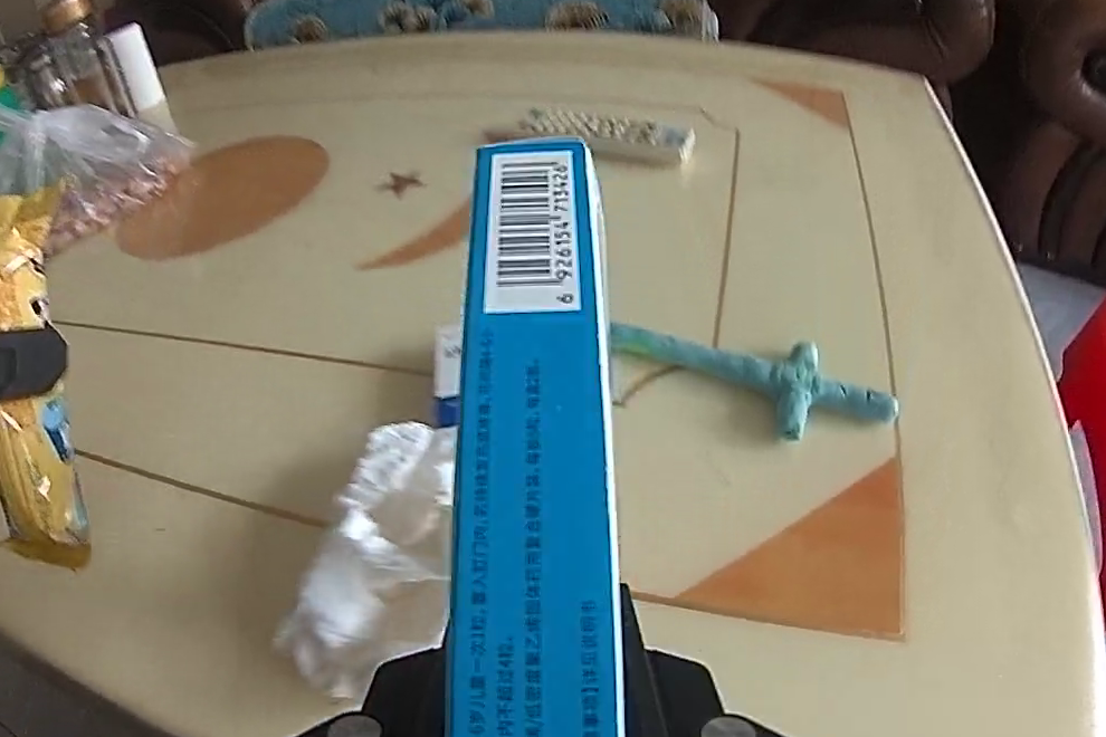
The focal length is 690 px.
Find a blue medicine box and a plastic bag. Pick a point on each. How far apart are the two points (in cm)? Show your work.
Blue medicine box: at (534, 669), depth ≈ 6.7 cm
Plastic bag: at (112, 161), depth ≈ 48.1 cm
Offset across the image ≈ 45.8 cm
Depth offset = 48.1 - 6.7 = 41.4 cm
Distance = √(offset across the image² + depth offset²) = √(45.8² + 41.4²) = 61.7 cm
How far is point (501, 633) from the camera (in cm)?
6.9
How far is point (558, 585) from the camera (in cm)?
7.1
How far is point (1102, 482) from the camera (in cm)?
42.1
